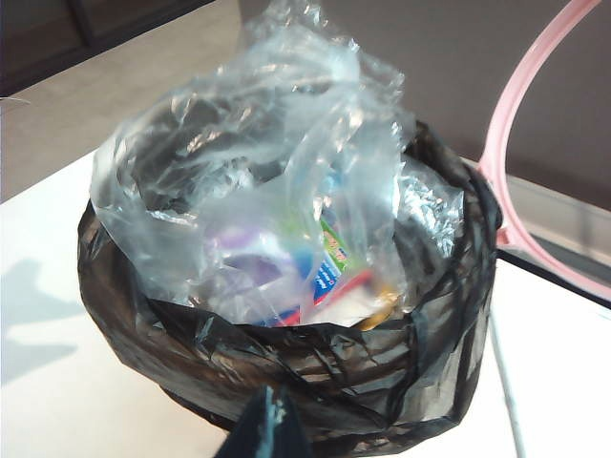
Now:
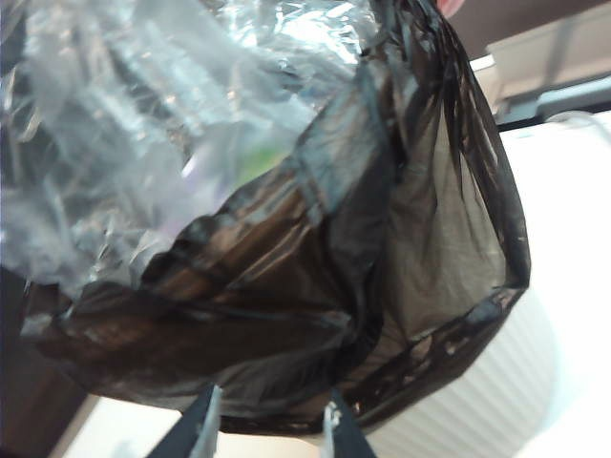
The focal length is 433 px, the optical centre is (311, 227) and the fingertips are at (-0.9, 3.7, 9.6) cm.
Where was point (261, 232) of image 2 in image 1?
[379, 368]
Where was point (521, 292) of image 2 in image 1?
[453, 423]
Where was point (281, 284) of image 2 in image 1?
[371, 400]
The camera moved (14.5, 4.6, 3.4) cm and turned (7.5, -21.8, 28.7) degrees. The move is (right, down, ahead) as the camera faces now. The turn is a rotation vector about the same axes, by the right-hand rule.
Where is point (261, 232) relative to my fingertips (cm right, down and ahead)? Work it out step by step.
Same point in image 1: (379, 368)
Lens distortion: small
Corrected for the turn = (379, 368) rotated by (-7.5, 21.8, -28.7) degrees = (666, 355)
Disparity in x = 666 − 261 = 405 px
Pixels from centre = 666 − 311 = 355 px
Depth = (focal length × move right − pixels from centre × move ahead) ÷ disparity = (433 × 14.5 − 355 × 3.4) ÷ 405 = (6278.5 − 1207) ÷ 405 = 5071.5 ÷ 405 = 12.5 cm
Right of the camera = (x − centre x) × depth ÷ focal length = (261 − 311) × 12.5 ÷ 433 = -1.4 cm
Down from the camera = (y − centre y) × depth ÷ focal length = (232 − 227) × 12.5 ÷ 433 = 0.1 cm
Offset = (right, down, depth) − fingertips = (-1.4, 0.1, 12.5) − (-0.9, 3.7, 9.6) = (-0.5, -3.6, 2.9) cm
Would the fingertips close on that exact spot? no
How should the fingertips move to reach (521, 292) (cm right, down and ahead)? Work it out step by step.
Same point in image 1: (453, 423)
Lens distortion: small
Corrected for the turn = (453, 423) rotated by (-7.5, 21.8, -28.7) degrees = (824, 385)
Disparity in x = 824 − 521 = 303 px
Pixels from centre = 824 − 311 = 513 px
Depth = (focal length × move right − pixels from centre × move ahead) ÷ disparity = (433 × 14.5 − 513 × 3.4) ÷ 303 = (6278.5 − 1744.2) ÷ 303 = 4534.3 ÷ 303 = 15.0 cm
Right of the camera = (x − centre x) × depth ÷ focal length = (521 − 311) × 15.0 ÷ 433 = 7.3 cm
Down from the camera = (y − centre y) × depth ÷ focal length = (292 − 227) × 15.0 ÷ 433 = 2.3 cm
Offset = (right, down, depth) − fingertips = (7.3, 2.3, 15.0) − (-0.9, 3.7, 9.6) = (8.2, -1.4, 5.4) cm
Would the fingertips close on that exact spot? no
